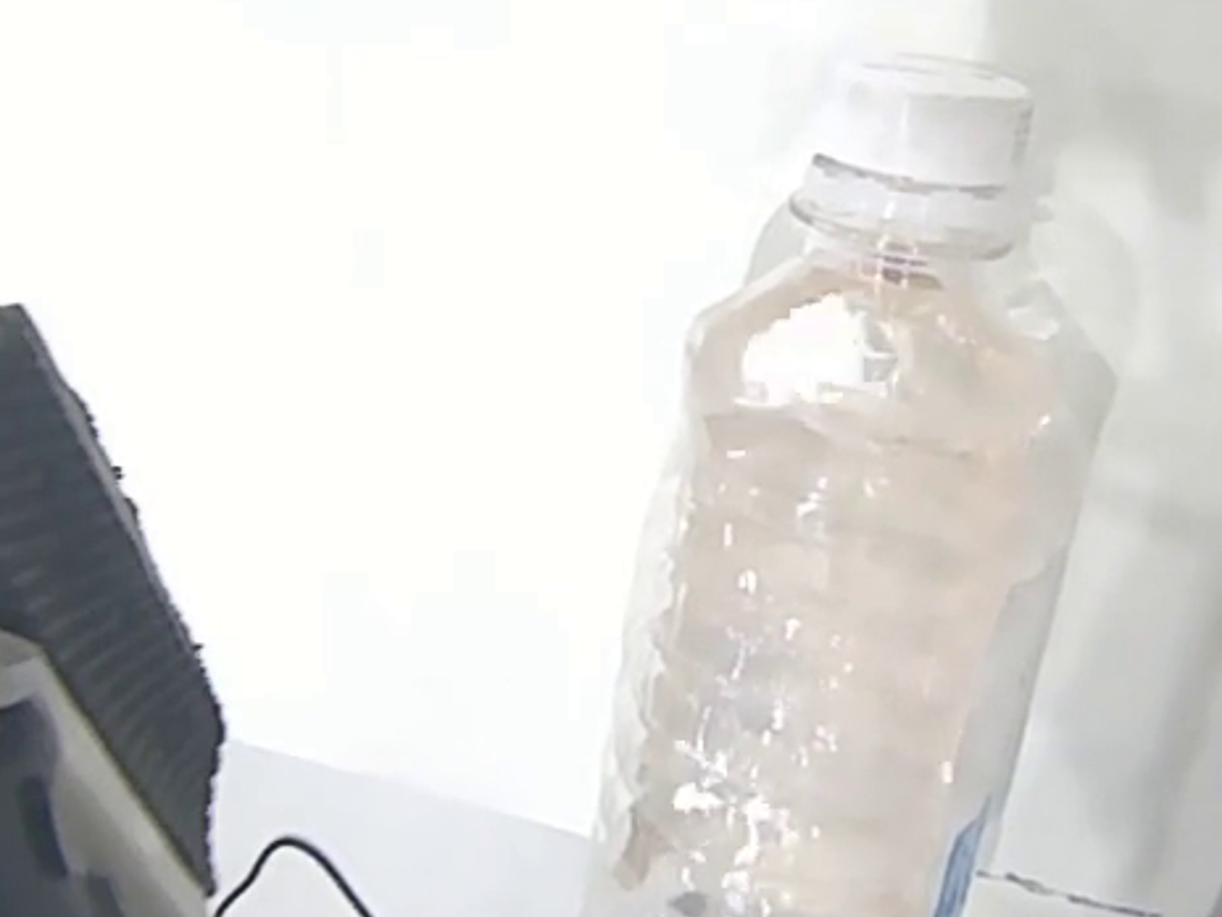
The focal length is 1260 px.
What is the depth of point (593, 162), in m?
0.22
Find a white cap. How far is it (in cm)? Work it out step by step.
Pixel: (917, 122)
Edges: (821, 108), (1028, 134)
Apparent span = √((1028 − 821)² + (134 − 108)²) = 209 px
True span ≈ 2.7 cm
Depth = focal length × true span ÷ apparent span = 1260 × 2.7 ÷ 209 = 16.3 cm
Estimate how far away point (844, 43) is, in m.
0.20
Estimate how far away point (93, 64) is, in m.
0.24
